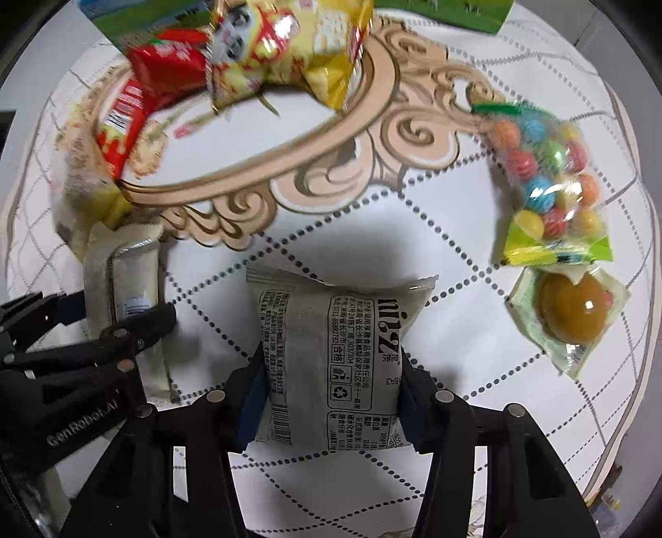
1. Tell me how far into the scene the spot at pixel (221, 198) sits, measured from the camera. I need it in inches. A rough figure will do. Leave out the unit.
5
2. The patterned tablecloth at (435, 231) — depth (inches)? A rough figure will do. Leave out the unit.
4
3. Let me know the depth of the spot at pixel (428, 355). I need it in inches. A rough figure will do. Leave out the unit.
4
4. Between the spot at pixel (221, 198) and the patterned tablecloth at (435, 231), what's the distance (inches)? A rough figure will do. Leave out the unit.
4
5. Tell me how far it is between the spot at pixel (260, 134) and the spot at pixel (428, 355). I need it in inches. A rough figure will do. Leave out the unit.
6
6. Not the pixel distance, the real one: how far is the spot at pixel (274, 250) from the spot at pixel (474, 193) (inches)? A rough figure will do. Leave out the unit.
4
